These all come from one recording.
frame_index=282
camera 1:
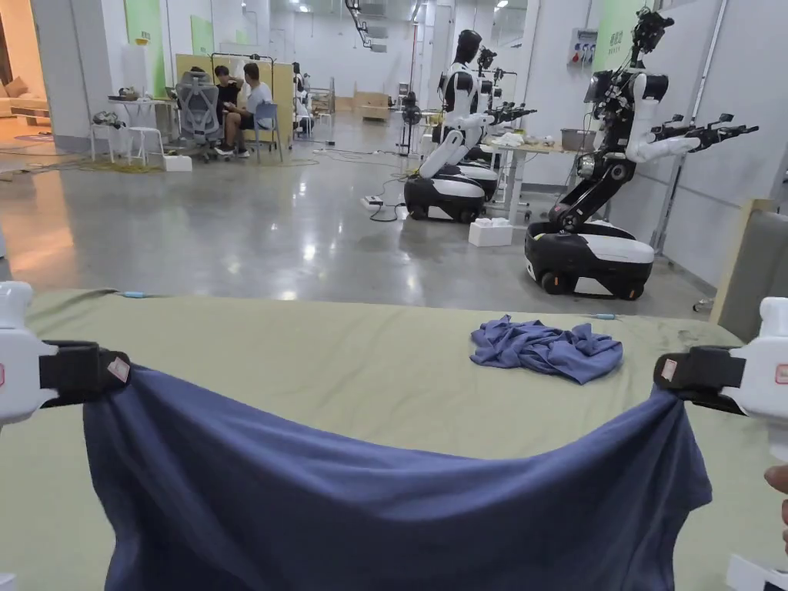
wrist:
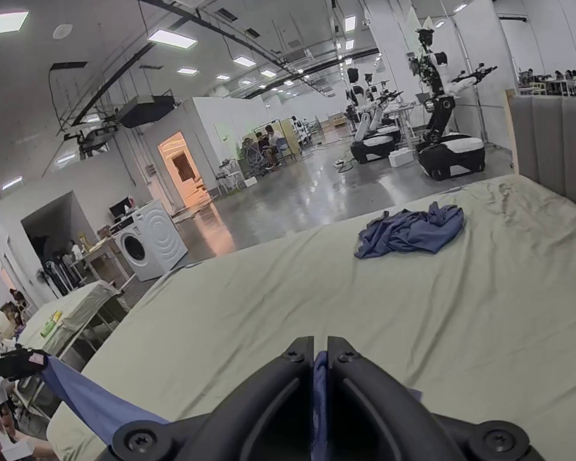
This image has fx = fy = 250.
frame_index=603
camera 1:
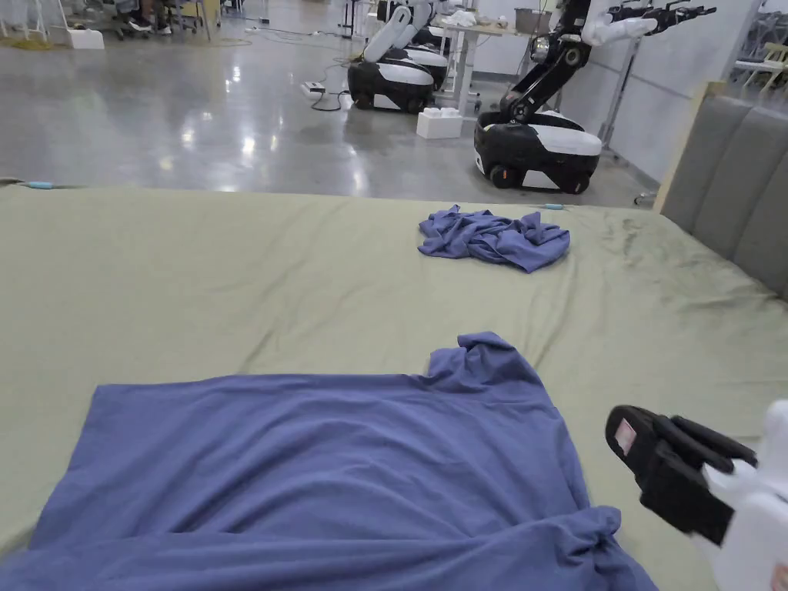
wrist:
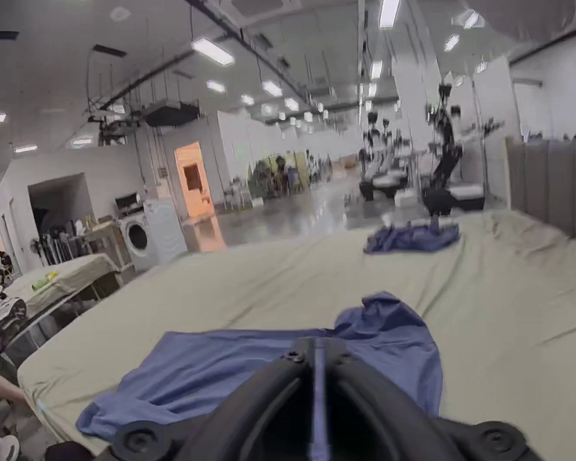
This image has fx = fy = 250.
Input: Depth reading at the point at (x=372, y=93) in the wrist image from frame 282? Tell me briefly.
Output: Somewhere near 3.80 m.
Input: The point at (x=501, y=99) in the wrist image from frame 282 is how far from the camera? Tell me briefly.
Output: Maybe 1.73 m.
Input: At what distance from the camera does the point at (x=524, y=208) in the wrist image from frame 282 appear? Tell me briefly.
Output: Roughly 0.55 m.
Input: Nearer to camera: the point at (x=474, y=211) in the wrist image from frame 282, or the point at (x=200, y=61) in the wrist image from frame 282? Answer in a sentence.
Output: The point at (x=474, y=211) in the wrist image from frame 282 sits closer.
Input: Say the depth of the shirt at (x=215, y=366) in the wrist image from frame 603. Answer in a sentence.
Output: The shirt at (x=215, y=366) in the wrist image from frame 603 sits about 0.44 m away.
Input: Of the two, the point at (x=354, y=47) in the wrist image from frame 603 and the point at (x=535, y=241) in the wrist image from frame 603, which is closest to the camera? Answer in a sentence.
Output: That's the point at (x=535, y=241) in the wrist image from frame 603.
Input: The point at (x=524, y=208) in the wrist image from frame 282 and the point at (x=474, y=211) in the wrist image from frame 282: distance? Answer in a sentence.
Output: That's roughly 0.18 m.
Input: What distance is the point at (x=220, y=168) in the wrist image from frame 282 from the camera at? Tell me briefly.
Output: Maybe 7.02 m.
